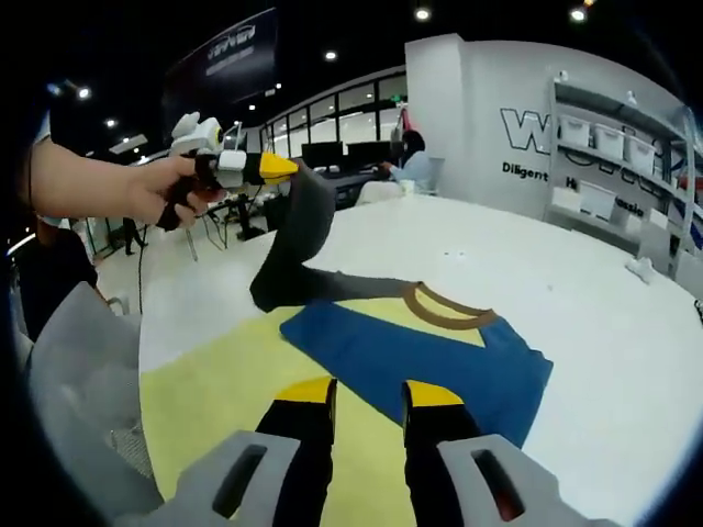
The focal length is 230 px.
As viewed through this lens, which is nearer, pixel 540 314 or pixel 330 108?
pixel 540 314

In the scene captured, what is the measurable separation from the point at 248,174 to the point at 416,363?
0.280 metres

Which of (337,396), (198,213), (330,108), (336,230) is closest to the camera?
(337,396)

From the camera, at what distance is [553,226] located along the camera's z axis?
2.216ft

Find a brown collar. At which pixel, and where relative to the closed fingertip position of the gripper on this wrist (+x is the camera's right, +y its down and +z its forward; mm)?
[445, 310], offset (100, -7, 178)

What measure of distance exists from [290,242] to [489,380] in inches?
11.37

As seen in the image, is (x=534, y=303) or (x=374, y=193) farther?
(x=374, y=193)

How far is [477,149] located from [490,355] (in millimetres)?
2628

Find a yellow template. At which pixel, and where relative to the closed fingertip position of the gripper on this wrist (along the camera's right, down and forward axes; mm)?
(220,384), offset (-174, 69, 78)

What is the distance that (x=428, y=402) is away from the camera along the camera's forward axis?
8.5 centimetres

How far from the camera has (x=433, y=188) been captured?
2071 mm

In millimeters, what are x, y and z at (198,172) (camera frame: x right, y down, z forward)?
(-189, -116, 197)

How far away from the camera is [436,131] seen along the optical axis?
84.38 inches

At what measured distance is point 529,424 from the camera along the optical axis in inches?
5.39

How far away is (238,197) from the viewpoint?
0.666m

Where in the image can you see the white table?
(582, 275)

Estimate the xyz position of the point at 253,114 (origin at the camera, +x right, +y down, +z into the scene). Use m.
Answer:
(-2.983, -4.304, 4.625)

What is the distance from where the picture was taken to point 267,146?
550.3cm

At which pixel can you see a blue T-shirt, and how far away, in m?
(439,357), 0.235 m

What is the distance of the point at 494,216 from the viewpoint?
74.4cm

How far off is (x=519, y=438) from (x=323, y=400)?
177mm
